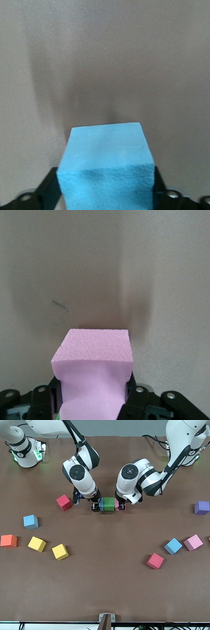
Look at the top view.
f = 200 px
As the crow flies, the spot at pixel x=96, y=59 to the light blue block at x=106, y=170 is 82 mm.
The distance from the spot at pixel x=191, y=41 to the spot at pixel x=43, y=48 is 113 mm.
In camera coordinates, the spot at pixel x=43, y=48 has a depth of 150 mm.
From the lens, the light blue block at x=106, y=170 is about 121 mm away.
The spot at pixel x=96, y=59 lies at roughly 151 mm from the camera.
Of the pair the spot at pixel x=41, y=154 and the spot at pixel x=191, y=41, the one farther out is the spot at pixel x=41, y=154.
